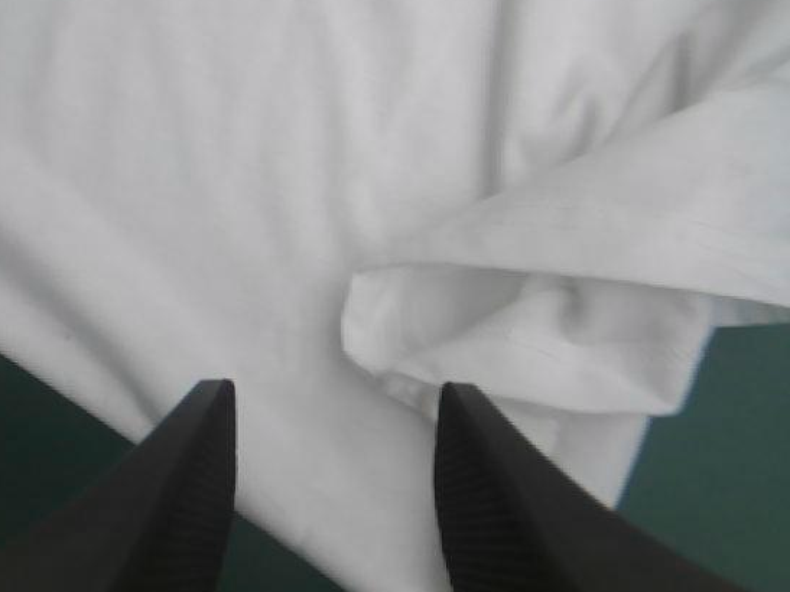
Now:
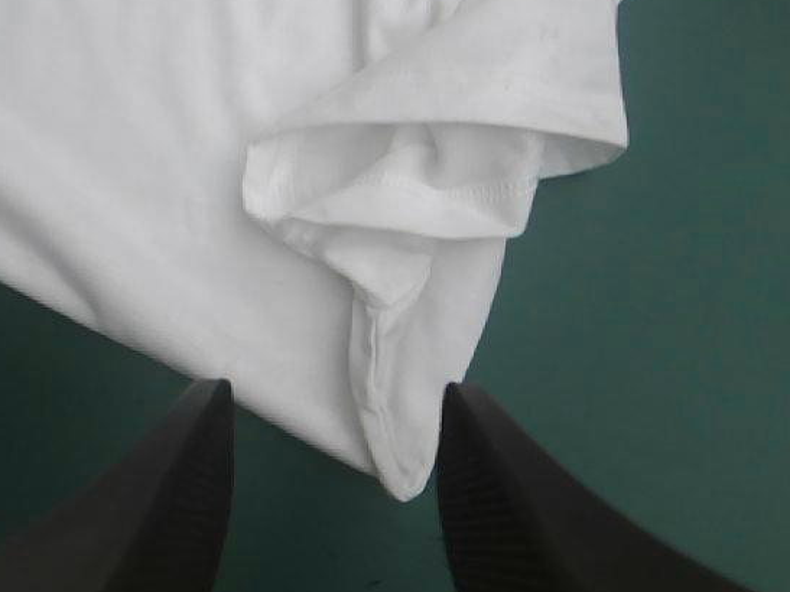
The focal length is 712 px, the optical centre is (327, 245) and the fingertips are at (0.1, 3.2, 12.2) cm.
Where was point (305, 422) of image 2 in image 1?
out of view
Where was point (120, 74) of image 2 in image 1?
[216, 177]
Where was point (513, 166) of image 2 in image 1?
[676, 330]
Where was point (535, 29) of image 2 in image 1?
[721, 166]
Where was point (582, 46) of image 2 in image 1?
[782, 187]
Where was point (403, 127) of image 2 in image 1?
[540, 274]
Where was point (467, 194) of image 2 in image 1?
[612, 355]
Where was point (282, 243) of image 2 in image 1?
[383, 394]
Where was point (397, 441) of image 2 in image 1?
out of view
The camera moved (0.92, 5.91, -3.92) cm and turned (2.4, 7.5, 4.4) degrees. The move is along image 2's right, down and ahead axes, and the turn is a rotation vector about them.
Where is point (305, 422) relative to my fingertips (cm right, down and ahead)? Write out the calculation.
Same point in image 1: out of view, so can't triangulate
Depth: about 27.0 cm
Right of the camera = (x - centre x) * depth / focal length = (305 - 327) * 27.0 / 712 = -0.8 cm
Down from the camera = (y - centre y) * depth / focal length = (422 - 245) * 27.0 / 712 = 6.7 cm
From the fingertips = (right, down, depth) - fingertips = (-0.8, 6.7, 27.0) - (0.1, 3.2, 12.2) = (-0.9, 3.5, 14.8) cm
Between the fingers? no
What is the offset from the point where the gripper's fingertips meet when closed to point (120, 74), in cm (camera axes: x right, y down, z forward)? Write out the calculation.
Same point in image 1: (216, 177)
Lens distortion: small
Without the rotation = (216, 177) rotated by (-2.4, -7.5, -4.4) degrees = (115, 218)
Disparity in y = 218 - 74 = 144 px
Pixels from centre = 218 - 245 = -27 px
Depth = (focal length * move down - pixels from centre * move ahead) / disparity = (712 * 5.91 - (-27) * (-3.92)) / 144 = (4207.92 - 105.84) / 144 = 4102.08 / 144 = 28.5 cm
Right of the camera = (x - centre x) * depth / focal length = (120 - 327) * 28.5 / 712 = -8.3 cm
Down from the camera = (y - centre y) * depth / focal length = (74 - 245) * 28.5 / 712 = -6.8 cm
From the fingertips = (right, down, depth) - fingertips = (-8.3, -6.8, 28.5) - (0.1, 3.2, 12.2) = (-8.4, -10.0, 16.3) cm
Between the fingers? no
